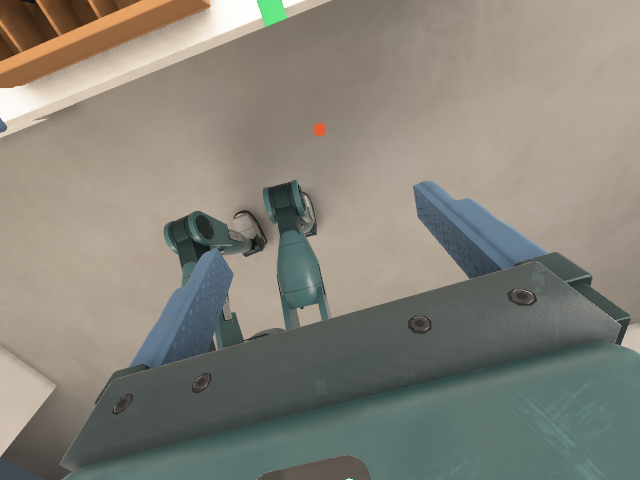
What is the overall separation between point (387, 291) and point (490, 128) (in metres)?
0.883

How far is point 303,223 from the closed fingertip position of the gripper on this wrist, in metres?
0.722

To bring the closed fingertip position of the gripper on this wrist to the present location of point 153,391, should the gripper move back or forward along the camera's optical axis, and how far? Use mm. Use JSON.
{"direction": "back", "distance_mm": 88}

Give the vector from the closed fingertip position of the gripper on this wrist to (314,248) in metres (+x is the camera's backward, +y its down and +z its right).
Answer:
(-1.165, 0.045, -0.025)

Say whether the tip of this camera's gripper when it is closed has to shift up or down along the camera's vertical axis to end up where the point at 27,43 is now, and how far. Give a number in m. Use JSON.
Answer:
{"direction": "up", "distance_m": 0.198}

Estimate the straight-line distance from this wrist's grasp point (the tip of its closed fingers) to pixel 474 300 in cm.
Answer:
10.2

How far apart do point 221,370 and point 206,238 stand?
0.760 m

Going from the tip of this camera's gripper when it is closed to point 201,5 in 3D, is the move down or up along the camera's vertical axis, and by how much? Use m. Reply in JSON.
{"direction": "up", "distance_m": 0.248}

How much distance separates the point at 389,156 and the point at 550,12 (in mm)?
674

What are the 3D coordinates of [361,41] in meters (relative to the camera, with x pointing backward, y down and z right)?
(-0.920, -0.668, 0.140)

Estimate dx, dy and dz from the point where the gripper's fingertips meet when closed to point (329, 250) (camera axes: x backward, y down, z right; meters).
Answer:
(-1.177, 0.055, 0.048)

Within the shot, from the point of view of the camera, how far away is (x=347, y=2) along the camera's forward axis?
867 mm

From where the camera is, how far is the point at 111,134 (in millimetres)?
1012

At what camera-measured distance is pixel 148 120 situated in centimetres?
99.7

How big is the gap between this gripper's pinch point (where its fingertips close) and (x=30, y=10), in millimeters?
420

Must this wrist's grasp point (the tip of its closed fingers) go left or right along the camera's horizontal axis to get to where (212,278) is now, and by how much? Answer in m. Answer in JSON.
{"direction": "left", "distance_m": 0.053}

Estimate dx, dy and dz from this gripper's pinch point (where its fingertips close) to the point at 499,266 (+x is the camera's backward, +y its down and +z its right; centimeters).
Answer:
(7.3, 1.2, 5.4)

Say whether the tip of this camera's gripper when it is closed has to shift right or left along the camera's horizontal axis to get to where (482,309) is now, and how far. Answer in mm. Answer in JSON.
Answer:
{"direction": "right", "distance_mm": 35}

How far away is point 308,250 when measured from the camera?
683mm

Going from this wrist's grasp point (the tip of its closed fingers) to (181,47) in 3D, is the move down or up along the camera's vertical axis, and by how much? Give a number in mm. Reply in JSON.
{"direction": "up", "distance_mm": 232}
